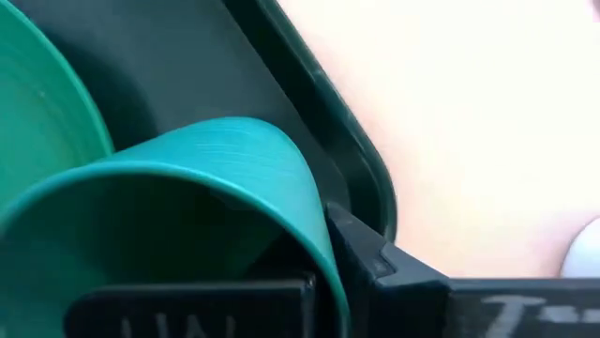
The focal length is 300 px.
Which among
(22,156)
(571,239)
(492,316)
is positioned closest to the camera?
(492,316)

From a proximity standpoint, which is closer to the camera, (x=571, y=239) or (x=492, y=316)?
(x=492, y=316)

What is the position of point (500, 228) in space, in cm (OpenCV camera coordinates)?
(13.6, 4.1, 20.4)

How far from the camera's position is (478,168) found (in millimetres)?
200

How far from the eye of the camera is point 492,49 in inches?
7.75

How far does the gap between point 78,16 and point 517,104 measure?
278 millimetres

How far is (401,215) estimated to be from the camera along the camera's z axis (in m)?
0.198

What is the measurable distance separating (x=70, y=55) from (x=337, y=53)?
0.158m

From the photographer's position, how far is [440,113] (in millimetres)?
196

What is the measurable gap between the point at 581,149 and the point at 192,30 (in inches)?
10.47

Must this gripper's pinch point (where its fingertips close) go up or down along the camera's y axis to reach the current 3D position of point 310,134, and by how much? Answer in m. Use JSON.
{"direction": "up", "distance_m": 0.039}

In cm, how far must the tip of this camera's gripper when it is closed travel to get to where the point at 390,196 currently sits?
9.7

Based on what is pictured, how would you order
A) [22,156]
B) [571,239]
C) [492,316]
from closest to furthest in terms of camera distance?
[492,316]
[22,156]
[571,239]

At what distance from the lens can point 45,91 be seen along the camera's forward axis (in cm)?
16.9

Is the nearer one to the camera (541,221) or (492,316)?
(492,316)

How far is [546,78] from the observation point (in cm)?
20.1

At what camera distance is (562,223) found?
207 mm

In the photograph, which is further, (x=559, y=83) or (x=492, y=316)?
(x=559, y=83)

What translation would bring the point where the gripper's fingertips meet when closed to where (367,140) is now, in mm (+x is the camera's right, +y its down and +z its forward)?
(33, -36, 81)

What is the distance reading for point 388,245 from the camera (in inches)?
2.91

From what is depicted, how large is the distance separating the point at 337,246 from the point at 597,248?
0.207 m

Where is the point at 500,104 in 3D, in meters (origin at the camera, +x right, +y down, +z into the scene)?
(0.133, -0.042, 0.199)

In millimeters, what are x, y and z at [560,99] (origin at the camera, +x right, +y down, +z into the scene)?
(175, -45, 202)

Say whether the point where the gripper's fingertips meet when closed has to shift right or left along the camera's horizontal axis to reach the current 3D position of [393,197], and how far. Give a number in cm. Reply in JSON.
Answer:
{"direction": "right", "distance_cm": 5.0}

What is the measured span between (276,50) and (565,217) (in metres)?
0.224

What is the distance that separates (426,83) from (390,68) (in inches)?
0.99

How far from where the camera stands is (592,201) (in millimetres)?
207
